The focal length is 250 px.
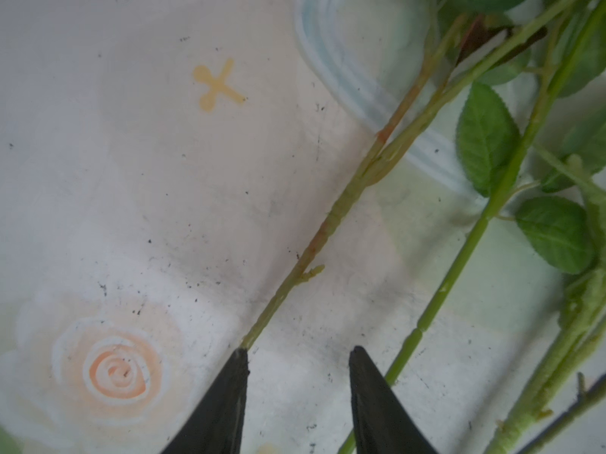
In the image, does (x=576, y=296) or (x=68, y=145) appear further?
(x=576, y=296)

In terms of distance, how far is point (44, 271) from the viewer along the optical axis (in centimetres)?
11.4

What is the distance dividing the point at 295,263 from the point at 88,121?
0.109 m

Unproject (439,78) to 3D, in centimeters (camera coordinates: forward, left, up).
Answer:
(11.9, -6.4, 6.5)

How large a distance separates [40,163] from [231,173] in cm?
8.2

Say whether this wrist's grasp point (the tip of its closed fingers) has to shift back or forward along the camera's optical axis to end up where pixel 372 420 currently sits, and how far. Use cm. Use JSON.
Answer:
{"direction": "back", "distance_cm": 2.5}

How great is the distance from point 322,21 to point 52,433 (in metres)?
0.219

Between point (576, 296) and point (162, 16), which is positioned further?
point (576, 296)

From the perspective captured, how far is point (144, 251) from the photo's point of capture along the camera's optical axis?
0.383 ft

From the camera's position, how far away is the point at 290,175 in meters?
0.119

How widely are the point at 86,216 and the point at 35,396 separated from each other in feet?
0.273

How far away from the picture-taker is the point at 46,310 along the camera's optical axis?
11.6 cm

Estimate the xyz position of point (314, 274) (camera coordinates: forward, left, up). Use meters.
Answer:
(0.126, -0.006, -0.022)

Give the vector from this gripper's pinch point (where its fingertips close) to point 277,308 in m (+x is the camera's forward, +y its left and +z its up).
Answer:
(0.030, 0.011, 0.011)

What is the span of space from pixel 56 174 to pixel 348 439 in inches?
7.23

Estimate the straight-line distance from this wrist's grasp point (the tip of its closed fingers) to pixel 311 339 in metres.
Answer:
0.034

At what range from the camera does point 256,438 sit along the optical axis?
0.132 meters

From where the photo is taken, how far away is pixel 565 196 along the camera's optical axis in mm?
129

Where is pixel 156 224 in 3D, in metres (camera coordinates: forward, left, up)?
(0.116, 0.067, 0.001)

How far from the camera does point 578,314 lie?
12.7 centimetres

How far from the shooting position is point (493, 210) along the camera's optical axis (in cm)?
12.9

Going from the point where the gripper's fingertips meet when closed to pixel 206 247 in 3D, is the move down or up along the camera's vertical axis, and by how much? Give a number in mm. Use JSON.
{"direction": "up", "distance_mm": 39}

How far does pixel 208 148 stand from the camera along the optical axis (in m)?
0.114
